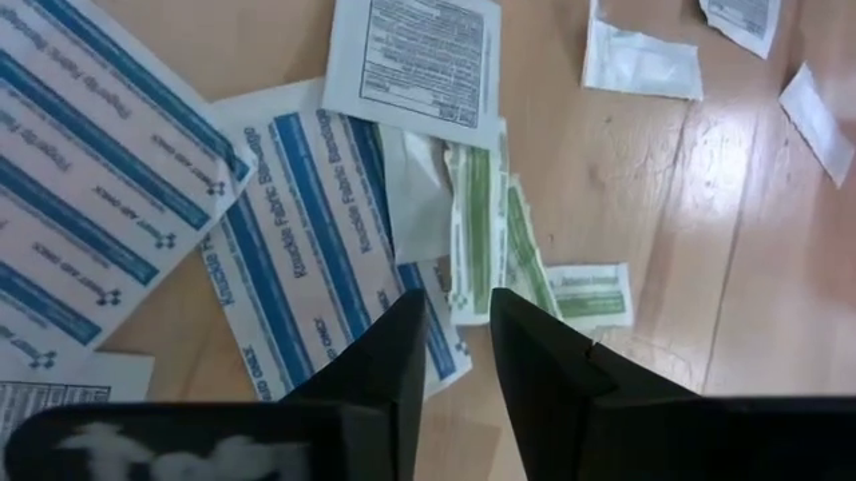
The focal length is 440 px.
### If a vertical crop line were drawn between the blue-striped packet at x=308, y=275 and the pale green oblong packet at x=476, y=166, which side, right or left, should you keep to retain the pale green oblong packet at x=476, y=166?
right

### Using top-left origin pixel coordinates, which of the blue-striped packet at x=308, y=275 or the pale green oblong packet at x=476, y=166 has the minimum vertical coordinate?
the pale green oblong packet

